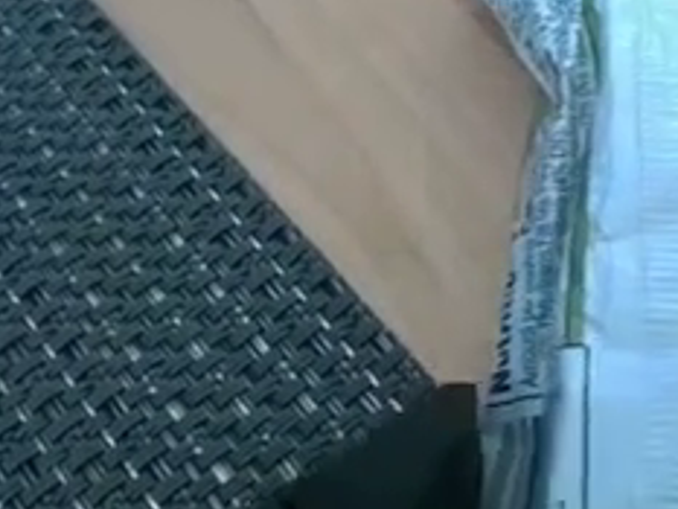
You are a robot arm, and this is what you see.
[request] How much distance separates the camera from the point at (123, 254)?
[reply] 13.0 centimeters
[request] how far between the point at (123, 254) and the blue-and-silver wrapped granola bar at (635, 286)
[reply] 6.7 centimeters
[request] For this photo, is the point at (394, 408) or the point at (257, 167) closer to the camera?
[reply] The point at (394, 408)
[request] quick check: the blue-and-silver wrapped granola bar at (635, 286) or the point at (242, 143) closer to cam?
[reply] The blue-and-silver wrapped granola bar at (635, 286)
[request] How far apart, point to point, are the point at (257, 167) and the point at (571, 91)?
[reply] 4.3 centimeters
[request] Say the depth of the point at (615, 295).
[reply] 10.1 centimeters
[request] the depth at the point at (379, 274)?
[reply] 11.9 centimeters
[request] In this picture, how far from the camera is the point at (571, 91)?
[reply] 11.7 centimeters
